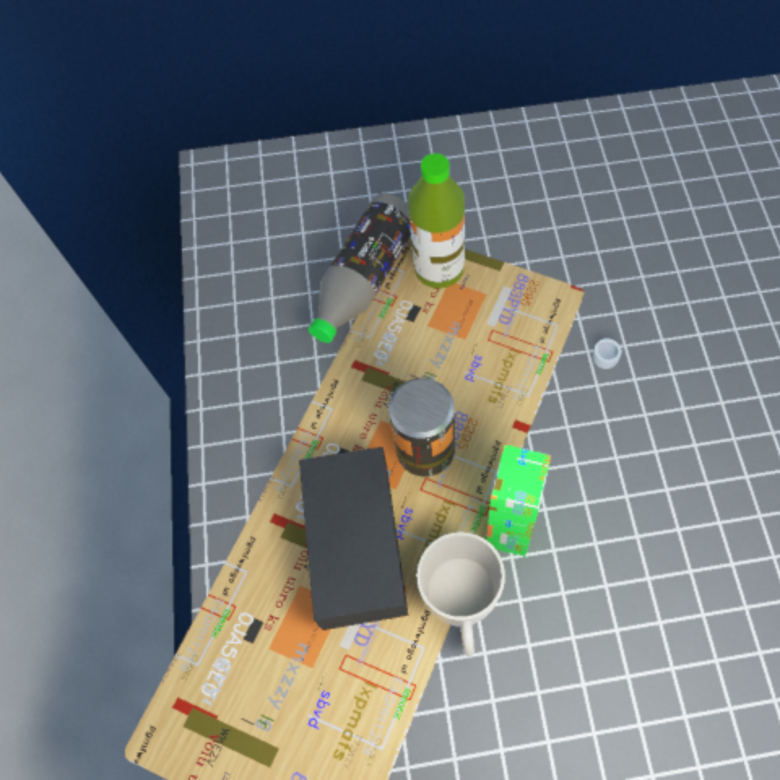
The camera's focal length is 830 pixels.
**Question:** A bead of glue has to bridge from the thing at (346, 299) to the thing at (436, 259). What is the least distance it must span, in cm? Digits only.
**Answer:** 1.2

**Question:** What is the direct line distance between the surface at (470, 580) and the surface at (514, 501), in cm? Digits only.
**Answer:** 17.1

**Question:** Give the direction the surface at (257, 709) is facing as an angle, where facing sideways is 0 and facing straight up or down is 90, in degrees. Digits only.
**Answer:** 90

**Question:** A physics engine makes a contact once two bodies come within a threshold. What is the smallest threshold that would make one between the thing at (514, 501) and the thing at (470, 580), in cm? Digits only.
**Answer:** 1.3

